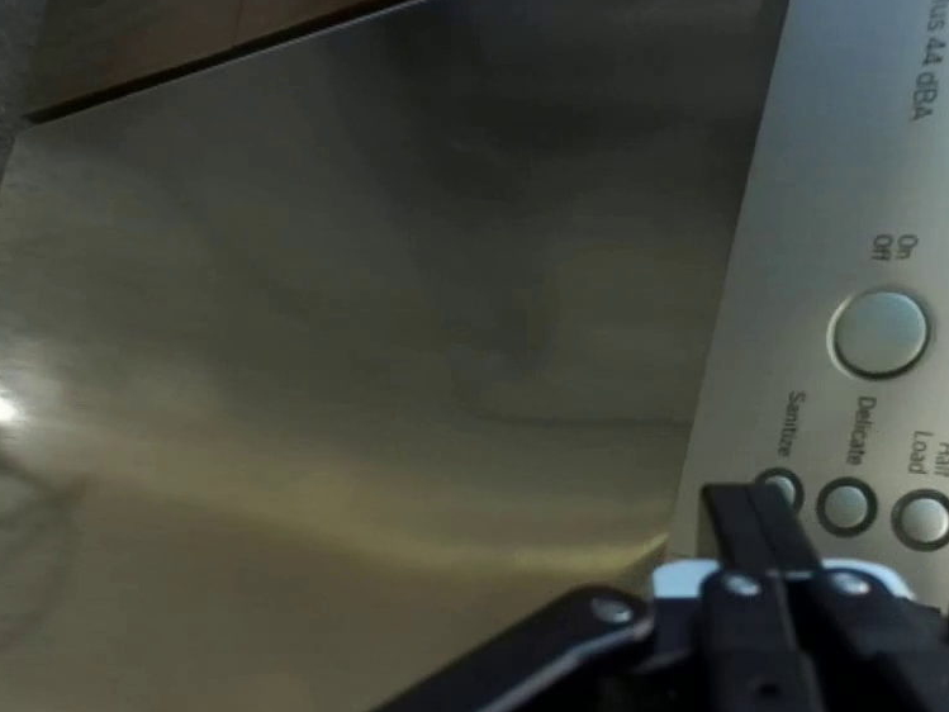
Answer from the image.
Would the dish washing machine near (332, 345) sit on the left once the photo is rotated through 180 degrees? no
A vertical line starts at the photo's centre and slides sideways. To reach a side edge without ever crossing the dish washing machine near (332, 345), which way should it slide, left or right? right
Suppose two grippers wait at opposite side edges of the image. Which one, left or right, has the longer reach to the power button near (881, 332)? left
